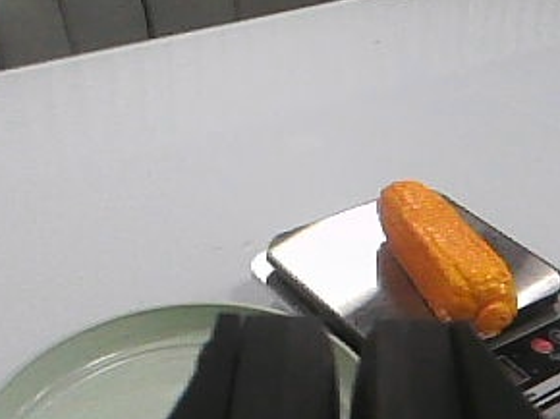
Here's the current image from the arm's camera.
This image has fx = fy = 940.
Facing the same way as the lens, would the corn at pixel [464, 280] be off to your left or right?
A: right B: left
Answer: A: right
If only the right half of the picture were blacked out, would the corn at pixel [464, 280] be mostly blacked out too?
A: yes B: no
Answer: A: yes
